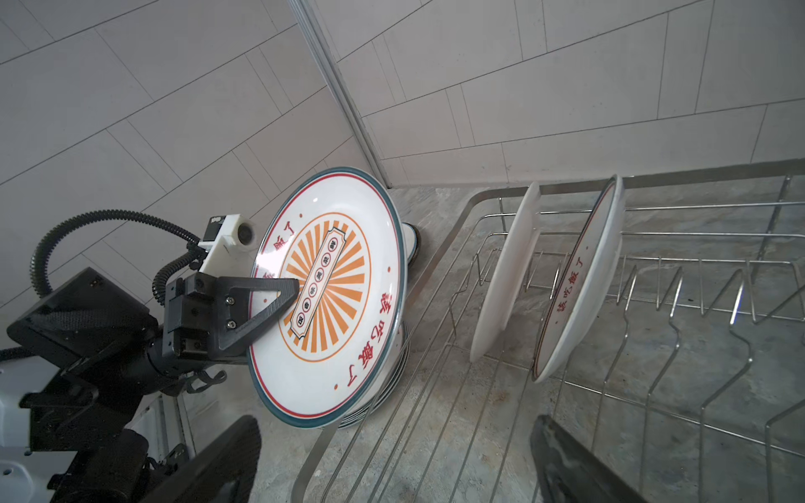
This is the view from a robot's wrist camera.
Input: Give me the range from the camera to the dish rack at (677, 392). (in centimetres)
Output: 24.9 centimetres
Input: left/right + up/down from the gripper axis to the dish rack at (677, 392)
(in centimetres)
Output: 25.9 centimetres to the right and 11.3 centimetres down
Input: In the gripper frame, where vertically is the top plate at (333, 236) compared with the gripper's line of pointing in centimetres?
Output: 1.0 centimetres up
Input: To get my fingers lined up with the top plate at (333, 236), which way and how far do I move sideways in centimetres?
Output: 4.0 centimetres to the left
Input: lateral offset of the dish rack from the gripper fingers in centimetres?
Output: 25.9 centimetres to the right
